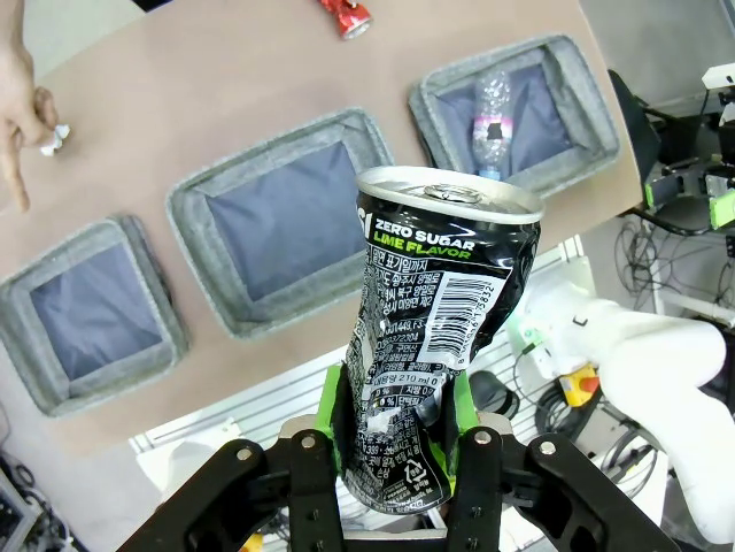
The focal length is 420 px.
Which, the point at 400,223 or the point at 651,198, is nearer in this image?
the point at 400,223

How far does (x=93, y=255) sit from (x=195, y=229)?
17.3cm

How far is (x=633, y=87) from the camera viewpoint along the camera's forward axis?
167.7 centimetres

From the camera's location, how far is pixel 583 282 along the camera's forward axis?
2.753 ft

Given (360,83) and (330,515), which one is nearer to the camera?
(330,515)

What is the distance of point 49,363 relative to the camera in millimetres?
524

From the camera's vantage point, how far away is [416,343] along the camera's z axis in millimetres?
118

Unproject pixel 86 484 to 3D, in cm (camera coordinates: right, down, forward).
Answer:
(-125.3, 88.8, 136.4)

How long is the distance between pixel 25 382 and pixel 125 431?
0.19 m

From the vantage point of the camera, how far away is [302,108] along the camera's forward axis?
0.55 metres

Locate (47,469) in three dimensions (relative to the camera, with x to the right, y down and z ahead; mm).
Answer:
(-1449, 836, 1309)

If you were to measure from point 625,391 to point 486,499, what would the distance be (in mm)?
530

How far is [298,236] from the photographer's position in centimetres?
57.8

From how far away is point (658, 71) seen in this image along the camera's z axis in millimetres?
1687

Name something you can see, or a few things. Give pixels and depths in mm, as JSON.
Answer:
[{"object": "dented black can", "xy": [442, 346], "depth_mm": 118}]

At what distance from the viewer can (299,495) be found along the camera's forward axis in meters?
0.09

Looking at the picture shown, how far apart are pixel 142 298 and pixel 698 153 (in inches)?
60.84

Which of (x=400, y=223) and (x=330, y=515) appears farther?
(x=400, y=223)
